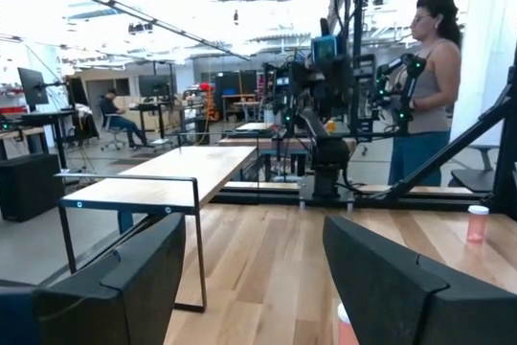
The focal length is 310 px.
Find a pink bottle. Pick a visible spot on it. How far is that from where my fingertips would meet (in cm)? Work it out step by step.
Where the fingertips would meet: pixel (261, 229), depth ≈ 11.0 cm
Pink bottle: pixel (478, 211), depth ≈ 52.3 cm
Forward = object depth - fingertip depth = 52.3 - 11.0 = 41.3 cm
Right of the fingertips ≈ 40.8 cm
Down from the fingertips ≈ 4.2 cm
Straight-line distance = √(forward² + right² + down²) = √(41.3² + 40.8² + 4.2²) = 58.2 cm
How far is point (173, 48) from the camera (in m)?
4.102
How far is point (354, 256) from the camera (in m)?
0.085
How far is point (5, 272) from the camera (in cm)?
207.3
